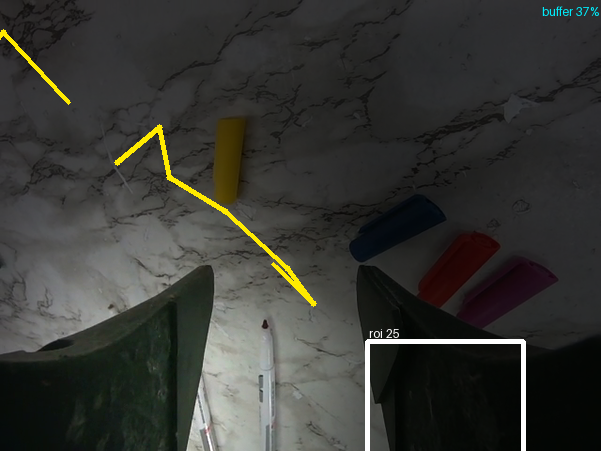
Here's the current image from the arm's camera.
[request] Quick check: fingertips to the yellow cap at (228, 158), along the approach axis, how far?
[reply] 4.9 cm
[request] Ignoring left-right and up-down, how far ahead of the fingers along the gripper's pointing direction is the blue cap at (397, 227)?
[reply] 1.5 cm
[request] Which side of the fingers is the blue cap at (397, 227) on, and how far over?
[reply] right 4.6 cm
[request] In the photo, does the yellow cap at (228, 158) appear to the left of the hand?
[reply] yes
